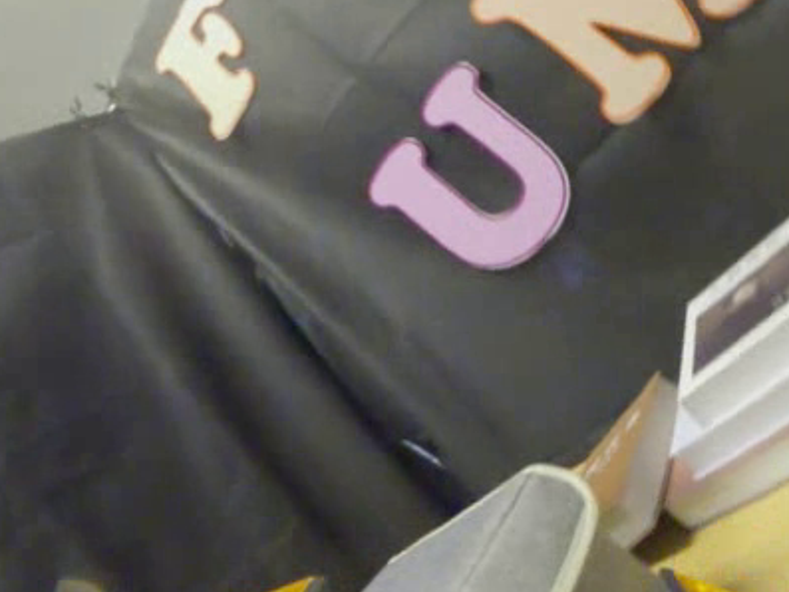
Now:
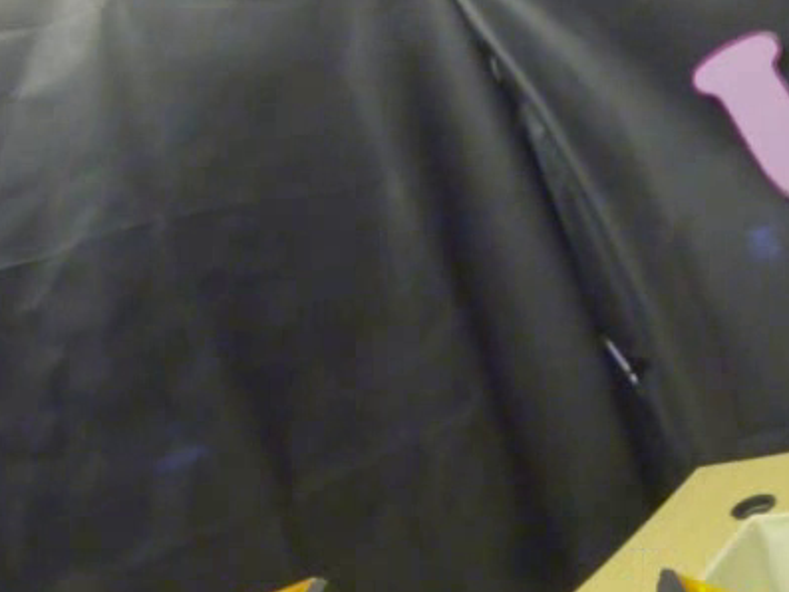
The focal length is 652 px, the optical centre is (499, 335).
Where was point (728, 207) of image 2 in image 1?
[439, 294]
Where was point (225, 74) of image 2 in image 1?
[3, 318]
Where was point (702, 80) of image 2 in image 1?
[377, 195]
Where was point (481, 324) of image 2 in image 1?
[281, 458]
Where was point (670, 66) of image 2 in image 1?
[352, 190]
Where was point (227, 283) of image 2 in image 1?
[65, 488]
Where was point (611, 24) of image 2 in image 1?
[297, 167]
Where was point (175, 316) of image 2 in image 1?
[38, 525]
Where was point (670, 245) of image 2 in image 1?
[408, 341]
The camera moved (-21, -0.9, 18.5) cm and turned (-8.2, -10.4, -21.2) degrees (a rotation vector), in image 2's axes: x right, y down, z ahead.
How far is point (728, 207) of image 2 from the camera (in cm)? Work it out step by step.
Same point in image 1: (439, 294)
Lens distortion: too large to triangulate
Depth by eye ~ 100.8 cm
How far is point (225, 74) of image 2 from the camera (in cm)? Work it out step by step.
Same point in image 1: (3, 318)
Lens distortion: too large to triangulate
Depth by eye ~ 86.4 cm
